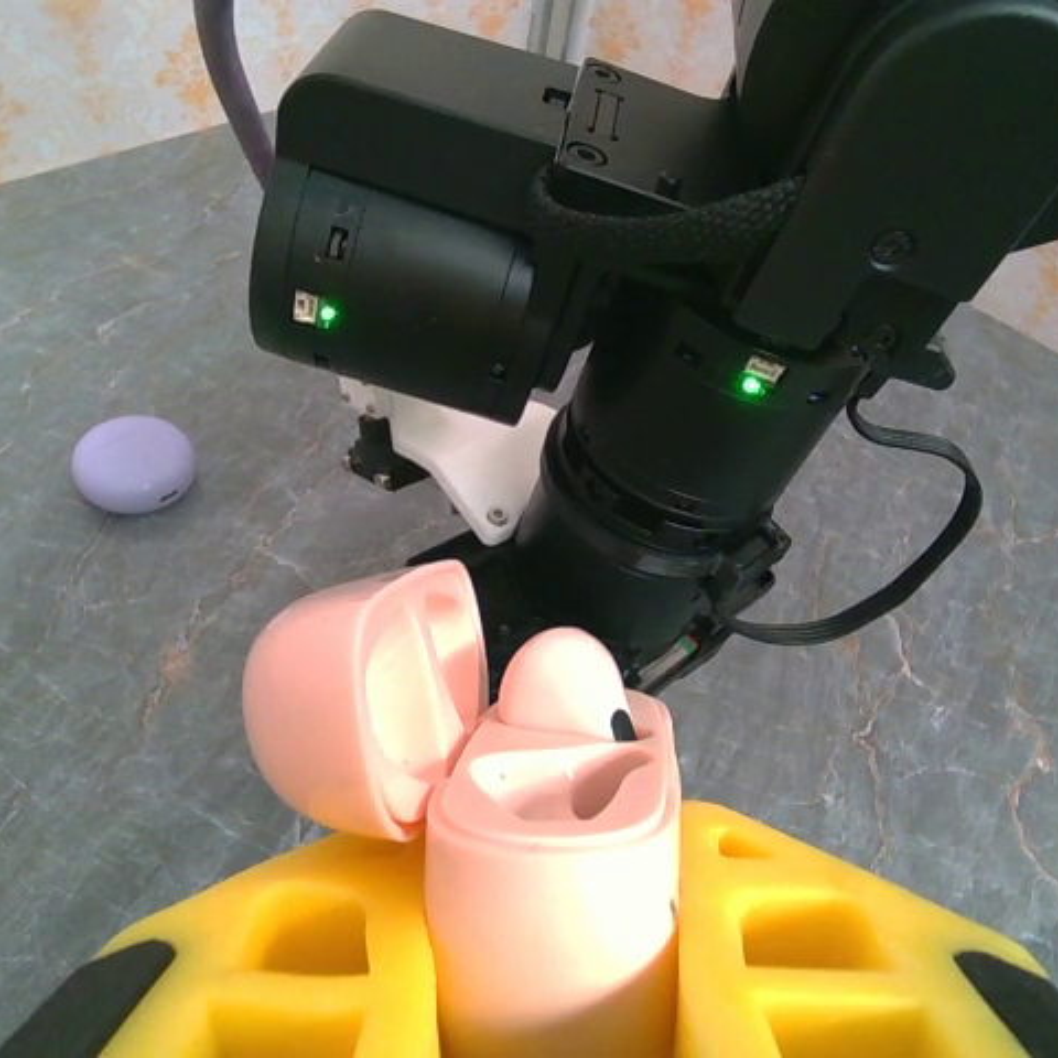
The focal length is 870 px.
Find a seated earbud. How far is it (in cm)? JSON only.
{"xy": [560, 673], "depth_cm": 8.4}
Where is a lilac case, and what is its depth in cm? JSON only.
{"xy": [133, 466], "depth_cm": 36.6}
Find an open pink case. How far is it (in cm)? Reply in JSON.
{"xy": [549, 882], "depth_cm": 6.0}
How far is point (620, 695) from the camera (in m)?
0.09
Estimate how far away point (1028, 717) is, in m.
0.39
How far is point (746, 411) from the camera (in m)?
0.17
